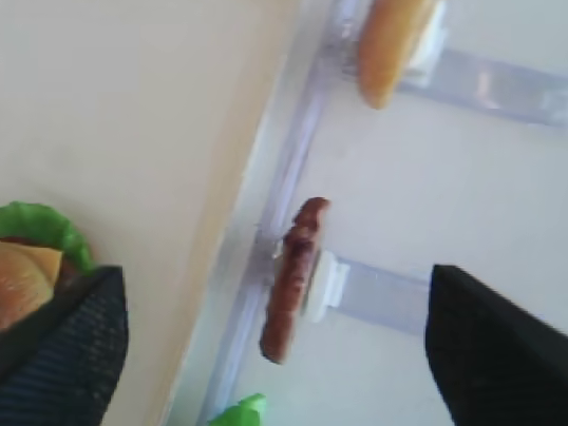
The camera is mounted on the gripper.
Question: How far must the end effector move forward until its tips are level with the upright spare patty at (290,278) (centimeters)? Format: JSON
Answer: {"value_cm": 10.6}

